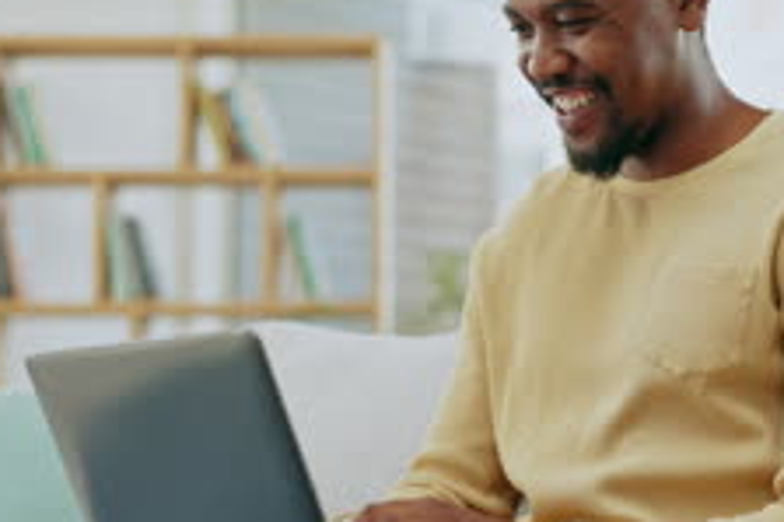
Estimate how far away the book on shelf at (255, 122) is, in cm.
447.3
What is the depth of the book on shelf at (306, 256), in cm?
448.4
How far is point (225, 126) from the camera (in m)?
4.473
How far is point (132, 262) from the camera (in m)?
4.438
